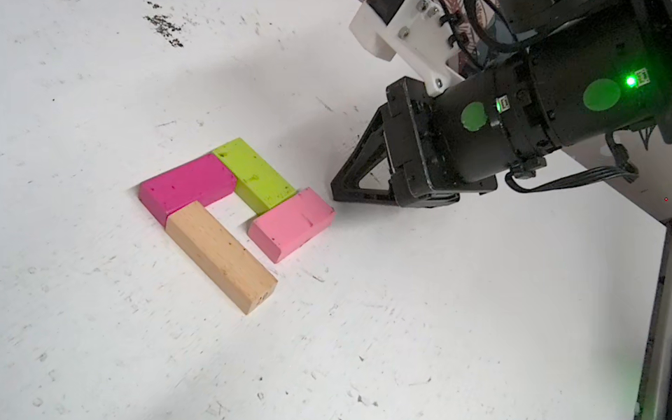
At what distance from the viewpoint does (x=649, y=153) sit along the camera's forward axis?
0.583 m

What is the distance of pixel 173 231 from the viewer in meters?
0.289

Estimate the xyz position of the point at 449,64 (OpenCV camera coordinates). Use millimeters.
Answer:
(73, -89, 332)

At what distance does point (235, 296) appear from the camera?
27.7cm

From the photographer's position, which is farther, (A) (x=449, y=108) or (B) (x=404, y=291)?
(B) (x=404, y=291)

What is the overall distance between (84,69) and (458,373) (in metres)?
0.348

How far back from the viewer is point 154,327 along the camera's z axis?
0.824 feet

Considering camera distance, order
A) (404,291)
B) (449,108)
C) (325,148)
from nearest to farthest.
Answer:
(449,108), (404,291), (325,148)

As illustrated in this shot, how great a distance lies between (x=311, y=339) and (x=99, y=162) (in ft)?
0.593

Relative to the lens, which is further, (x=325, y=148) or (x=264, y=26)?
(x=264, y=26)

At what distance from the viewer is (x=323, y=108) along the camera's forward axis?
453 mm

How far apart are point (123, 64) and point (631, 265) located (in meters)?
0.495

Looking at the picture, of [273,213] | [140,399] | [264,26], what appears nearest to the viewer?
[140,399]

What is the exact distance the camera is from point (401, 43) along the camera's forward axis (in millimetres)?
330

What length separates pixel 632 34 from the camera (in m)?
0.237

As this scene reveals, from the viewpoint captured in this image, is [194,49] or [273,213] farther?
[194,49]

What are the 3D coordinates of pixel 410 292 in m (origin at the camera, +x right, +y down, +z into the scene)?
(0.052, 0.057, 0.344)

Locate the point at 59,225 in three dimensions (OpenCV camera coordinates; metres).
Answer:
(-0.166, 0.009, 0.269)

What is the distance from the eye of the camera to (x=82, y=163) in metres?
0.305

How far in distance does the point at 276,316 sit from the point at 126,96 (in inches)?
8.09

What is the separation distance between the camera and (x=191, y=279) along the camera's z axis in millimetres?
281

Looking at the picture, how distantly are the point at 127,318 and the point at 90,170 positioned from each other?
0.355 feet

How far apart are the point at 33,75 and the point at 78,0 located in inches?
4.44
